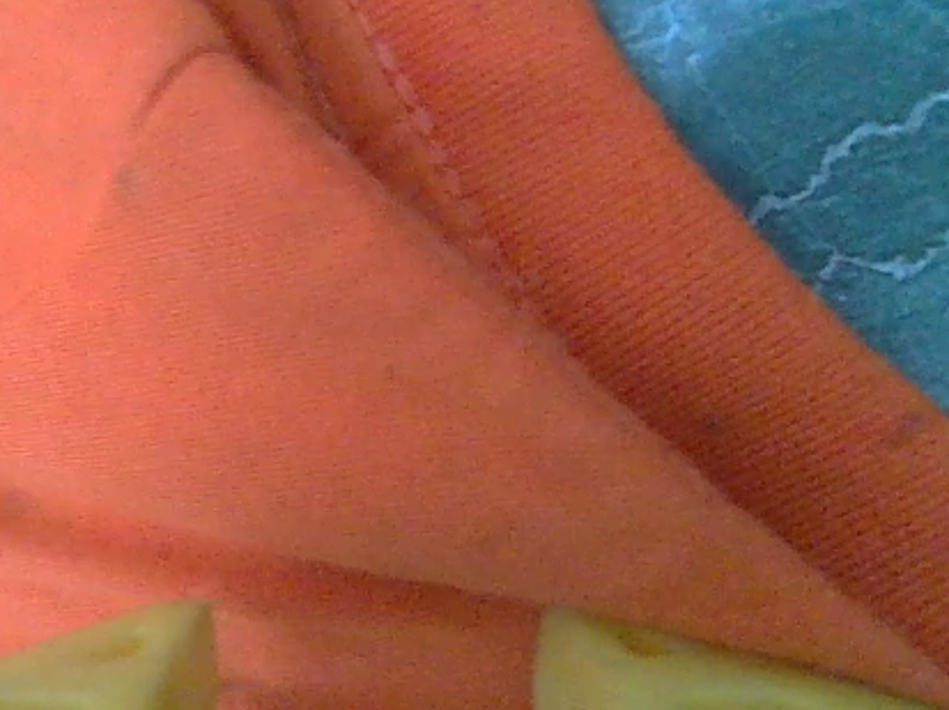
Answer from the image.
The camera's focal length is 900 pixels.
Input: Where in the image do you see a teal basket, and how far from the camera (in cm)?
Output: I'd need a view that shows the teal basket, and this one doesn't.
